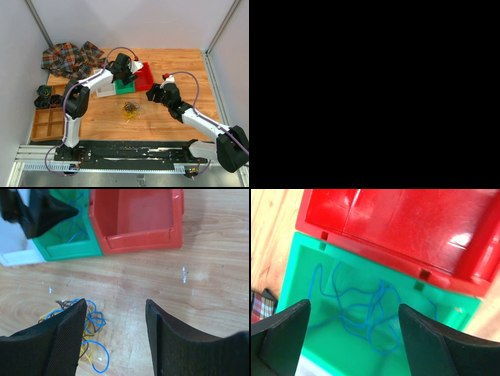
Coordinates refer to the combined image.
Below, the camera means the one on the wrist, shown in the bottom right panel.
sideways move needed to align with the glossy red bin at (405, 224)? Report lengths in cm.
right by 5.7 cm
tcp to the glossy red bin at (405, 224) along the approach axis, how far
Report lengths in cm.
roughly 9.5 cm
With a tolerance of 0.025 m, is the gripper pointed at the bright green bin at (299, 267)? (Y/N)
N
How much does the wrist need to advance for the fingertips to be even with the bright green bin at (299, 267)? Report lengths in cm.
roughly 4.1 cm
